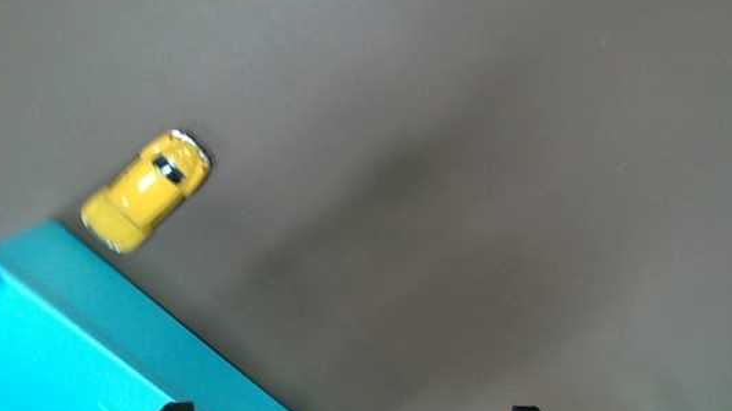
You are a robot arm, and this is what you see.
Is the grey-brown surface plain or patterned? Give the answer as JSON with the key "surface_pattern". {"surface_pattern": "plain"}
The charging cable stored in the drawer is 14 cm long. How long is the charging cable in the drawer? 14 cm
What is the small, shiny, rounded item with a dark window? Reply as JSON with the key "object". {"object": "toy car"}
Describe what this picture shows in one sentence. A yellow toy car sits on a plain grey-brown surface next to the corner of a bright blue object, with soft shadows across the surface.
Grasp planning: width of the car seen at x=145, y=191 in centimetres? 4.5 centimeters
How long is the car seen at x=145, y=191 in reality in centimetres? 10.5 centimeters
